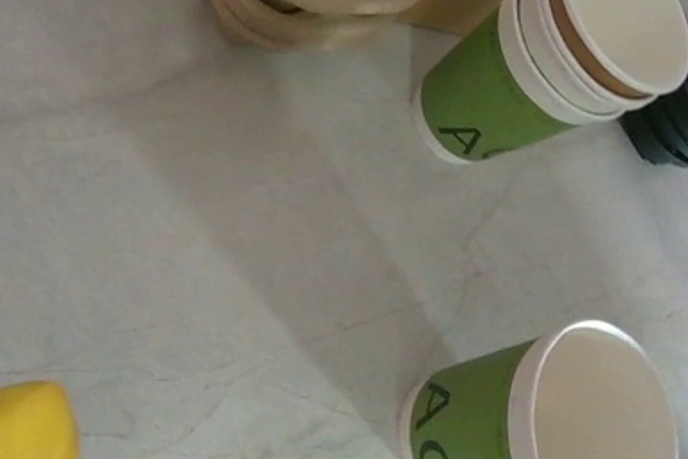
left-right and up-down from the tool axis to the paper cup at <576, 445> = right 8.1 cm, down 18.7 cm
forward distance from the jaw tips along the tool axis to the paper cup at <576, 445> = 15.9 cm
